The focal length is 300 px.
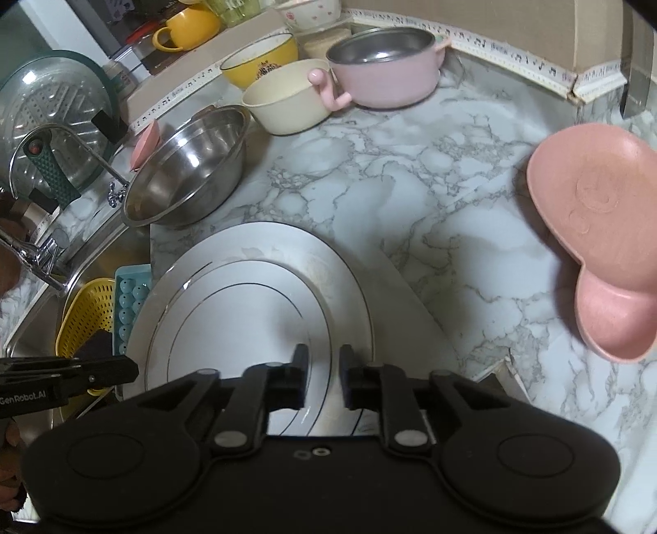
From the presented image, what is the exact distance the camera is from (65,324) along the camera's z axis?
0.365 meters

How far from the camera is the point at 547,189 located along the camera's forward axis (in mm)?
176

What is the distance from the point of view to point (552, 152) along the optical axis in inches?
7.06

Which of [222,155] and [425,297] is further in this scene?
[222,155]

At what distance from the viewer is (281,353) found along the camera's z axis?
176 millimetres

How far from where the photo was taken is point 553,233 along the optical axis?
15.0 centimetres

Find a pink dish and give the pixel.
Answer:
(603, 230)

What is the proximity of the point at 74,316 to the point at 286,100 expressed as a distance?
0.470 meters

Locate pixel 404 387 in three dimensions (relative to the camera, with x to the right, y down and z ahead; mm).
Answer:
(23, 31, 80)

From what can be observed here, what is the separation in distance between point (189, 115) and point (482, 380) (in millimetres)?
599

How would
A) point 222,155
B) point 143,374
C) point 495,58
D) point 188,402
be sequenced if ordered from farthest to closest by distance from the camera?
point 222,155 > point 495,58 > point 143,374 > point 188,402

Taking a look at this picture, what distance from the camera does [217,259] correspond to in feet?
0.717

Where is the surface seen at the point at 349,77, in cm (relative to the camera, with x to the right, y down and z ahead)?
(2.7, -20.6, 26.3)

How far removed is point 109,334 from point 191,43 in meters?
0.529

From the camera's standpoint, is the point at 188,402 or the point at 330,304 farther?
the point at 330,304

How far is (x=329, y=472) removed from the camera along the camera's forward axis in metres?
0.048

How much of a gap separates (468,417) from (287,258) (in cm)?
15.5

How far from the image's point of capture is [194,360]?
0.193m
